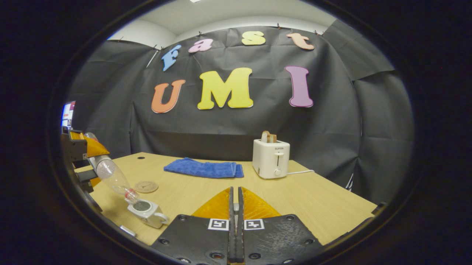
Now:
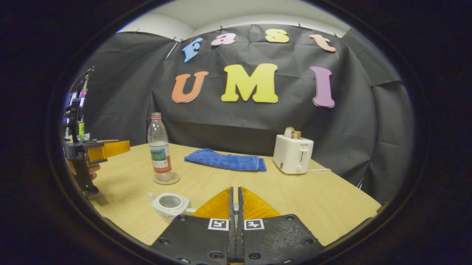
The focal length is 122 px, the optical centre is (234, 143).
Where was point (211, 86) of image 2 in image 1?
[188, 94]
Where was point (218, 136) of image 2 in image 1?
[196, 144]
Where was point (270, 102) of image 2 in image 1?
[245, 107]
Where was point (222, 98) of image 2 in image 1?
[199, 106]
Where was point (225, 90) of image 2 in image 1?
[201, 98]
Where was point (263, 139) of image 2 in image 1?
[240, 144]
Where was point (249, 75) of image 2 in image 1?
[224, 81]
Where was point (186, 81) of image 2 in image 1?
[164, 91]
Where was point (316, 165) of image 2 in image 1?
[298, 166]
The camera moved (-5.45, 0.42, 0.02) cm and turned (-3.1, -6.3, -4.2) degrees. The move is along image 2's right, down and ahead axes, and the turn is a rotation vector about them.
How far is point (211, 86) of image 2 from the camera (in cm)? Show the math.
In image 1: (188, 94)
Lens distortion: too large to triangulate
Estimated depth ≈ 79.0 cm
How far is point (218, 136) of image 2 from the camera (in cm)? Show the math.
In image 1: (196, 144)
Lens distortion: small
Without the rotation = (196, 144) rotated by (3.1, 6.3, 4.2) degrees = (210, 135)
Shift in x = 210 - 218 = -8 px, too small to triangulate
Estimated depth ≈ 82.9 cm
